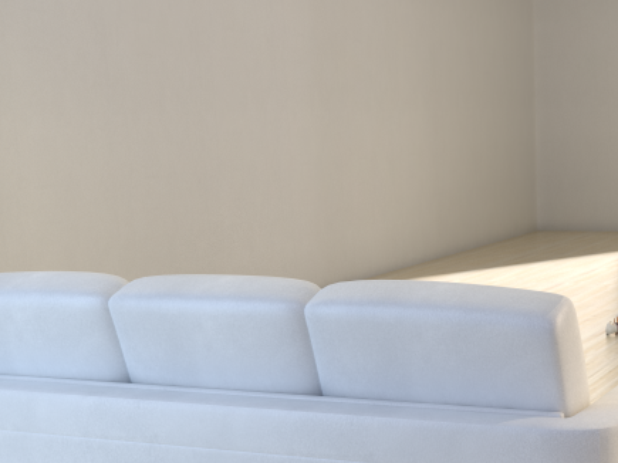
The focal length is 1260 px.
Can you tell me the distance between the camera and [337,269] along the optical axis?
377 inches

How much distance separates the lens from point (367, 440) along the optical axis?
2.88 metres

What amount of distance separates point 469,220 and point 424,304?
357 inches

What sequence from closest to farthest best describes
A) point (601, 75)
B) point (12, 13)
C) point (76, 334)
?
point (76, 334) < point (12, 13) < point (601, 75)

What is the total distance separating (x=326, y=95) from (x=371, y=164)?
0.87 metres

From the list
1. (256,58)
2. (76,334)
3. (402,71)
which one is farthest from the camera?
(402,71)

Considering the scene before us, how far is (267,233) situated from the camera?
8715 mm

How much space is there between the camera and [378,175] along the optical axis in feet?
33.4

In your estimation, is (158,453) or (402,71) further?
(402,71)

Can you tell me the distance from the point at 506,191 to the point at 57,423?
977 centimetres

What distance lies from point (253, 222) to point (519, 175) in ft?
16.9

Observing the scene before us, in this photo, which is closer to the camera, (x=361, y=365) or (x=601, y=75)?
(x=361, y=365)

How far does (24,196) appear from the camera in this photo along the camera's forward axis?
21.9 ft

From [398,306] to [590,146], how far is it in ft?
35.0

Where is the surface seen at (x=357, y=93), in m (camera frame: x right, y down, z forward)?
(0.38, -1.07, 9.86)

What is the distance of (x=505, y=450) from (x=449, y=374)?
0.25 metres

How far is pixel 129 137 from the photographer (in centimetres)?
742

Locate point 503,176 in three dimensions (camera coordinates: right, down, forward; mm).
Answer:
(1956, -554, 12618)

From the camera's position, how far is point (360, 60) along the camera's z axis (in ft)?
32.5

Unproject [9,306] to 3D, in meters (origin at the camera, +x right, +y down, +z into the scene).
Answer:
(-0.79, 0.20, 3.46)

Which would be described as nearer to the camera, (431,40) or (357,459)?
(357,459)

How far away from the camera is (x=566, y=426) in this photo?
8.74ft

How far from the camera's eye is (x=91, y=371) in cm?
342
